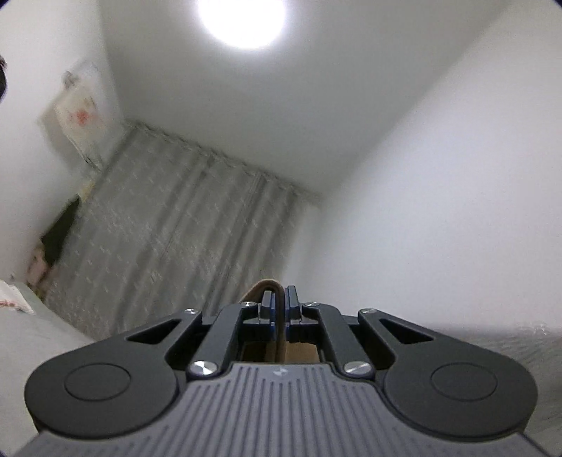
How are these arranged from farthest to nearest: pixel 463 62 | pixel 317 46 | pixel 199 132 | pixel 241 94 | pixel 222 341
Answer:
pixel 199 132, pixel 241 94, pixel 317 46, pixel 463 62, pixel 222 341

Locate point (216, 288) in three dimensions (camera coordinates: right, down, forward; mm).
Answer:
(-651, 541, 2462)

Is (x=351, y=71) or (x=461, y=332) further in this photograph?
(x=351, y=71)

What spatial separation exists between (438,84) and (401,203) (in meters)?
0.838

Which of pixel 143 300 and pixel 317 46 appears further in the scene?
pixel 143 300

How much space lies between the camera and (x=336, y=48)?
137.2cm

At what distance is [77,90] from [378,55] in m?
2.438

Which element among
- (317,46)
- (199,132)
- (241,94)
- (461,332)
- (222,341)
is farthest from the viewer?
(199,132)

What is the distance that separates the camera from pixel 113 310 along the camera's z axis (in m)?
2.148

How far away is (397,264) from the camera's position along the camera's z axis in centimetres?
114.1

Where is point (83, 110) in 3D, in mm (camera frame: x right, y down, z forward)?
(-1887, -1156, 1750)

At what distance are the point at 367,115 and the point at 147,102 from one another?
2226mm

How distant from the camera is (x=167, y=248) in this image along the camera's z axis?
8.188ft

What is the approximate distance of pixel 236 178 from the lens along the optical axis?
291.4 centimetres

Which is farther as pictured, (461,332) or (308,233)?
(308,233)

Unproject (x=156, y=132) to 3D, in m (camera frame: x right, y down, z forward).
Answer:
(-1.560, -1.231, 2.804)

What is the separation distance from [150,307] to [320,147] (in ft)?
7.269

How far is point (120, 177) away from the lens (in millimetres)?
2601

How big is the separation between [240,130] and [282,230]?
1.132 metres

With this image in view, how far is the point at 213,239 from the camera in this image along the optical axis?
262.6 cm

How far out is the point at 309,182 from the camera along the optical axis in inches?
109.86

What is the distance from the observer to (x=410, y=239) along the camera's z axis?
110.9cm

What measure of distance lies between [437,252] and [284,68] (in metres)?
1.585
